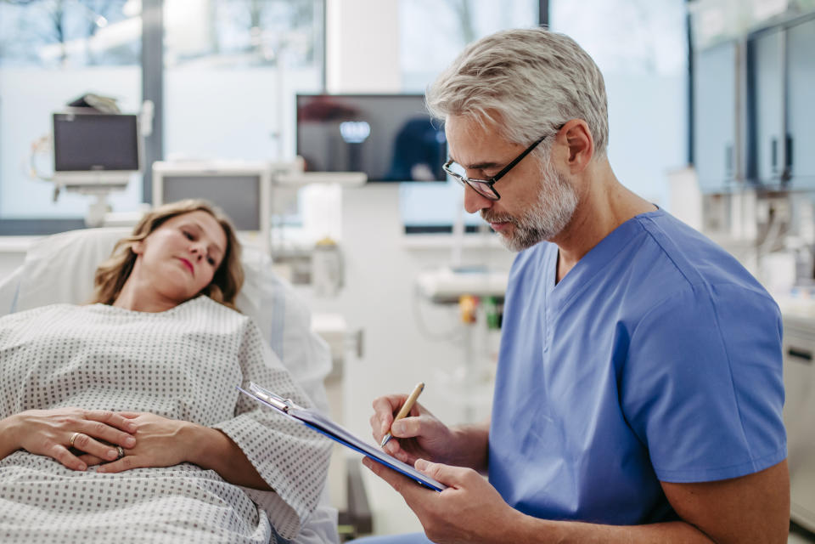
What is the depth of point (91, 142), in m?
2.207
